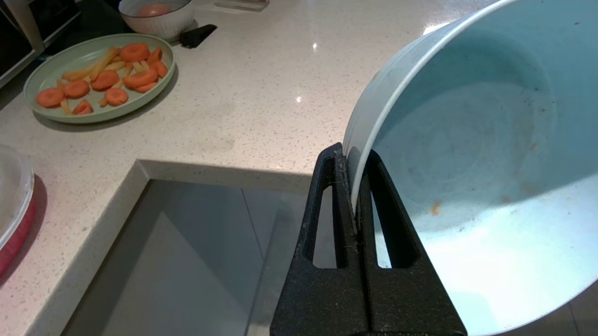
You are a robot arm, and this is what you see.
<question>The dish at pixel 513,153 — depth in m?</question>
<answer>Close to 0.201 metres.</answer>
<question>The greyer bowl at pixel 156,10 — depth in m?</question>
<answer>Close to 0.596 metres.</answer>
<question>The spot at 139,137 — depth in m?</question>
<answer>Close to 0.456 metres.</answer>
